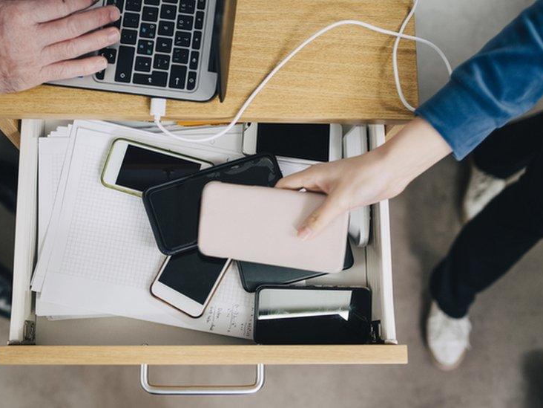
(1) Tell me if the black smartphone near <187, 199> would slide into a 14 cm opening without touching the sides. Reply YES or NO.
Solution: YES.
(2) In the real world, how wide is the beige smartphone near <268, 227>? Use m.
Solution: About 0.077 m across.
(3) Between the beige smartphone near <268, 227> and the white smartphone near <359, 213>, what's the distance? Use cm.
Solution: My estimate is 13.0 cm.
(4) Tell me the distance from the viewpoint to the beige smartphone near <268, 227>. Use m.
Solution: Roughly 0.749 m.
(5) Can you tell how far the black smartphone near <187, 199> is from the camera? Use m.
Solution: The black smartphone near <187, 199> sits about 0.822 m away.
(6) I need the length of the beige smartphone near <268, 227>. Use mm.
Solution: I'd guess 152 mm.
